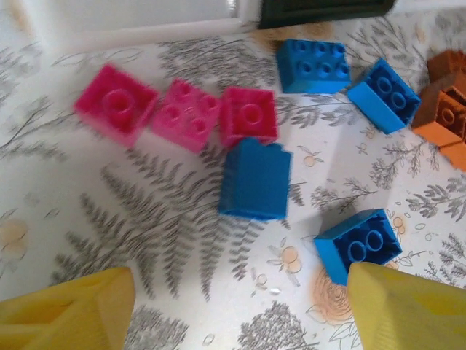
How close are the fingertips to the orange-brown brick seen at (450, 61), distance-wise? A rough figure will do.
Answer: 28cm
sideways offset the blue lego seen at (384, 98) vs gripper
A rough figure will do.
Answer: 11cm to the right
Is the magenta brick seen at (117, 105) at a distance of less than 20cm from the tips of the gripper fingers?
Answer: yep
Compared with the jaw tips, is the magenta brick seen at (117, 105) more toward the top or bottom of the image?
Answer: top
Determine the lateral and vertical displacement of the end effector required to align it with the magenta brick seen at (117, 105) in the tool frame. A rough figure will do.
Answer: 6cm to the left; 4cm up
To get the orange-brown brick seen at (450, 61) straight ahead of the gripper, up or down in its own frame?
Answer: up
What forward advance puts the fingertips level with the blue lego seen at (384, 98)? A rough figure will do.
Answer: 15cm
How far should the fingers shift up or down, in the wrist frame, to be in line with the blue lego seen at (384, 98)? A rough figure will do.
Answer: 3cm up
